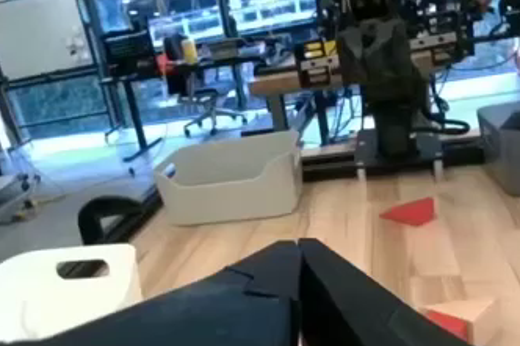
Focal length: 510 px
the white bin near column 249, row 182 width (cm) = 19.3
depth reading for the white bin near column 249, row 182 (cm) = 65.9
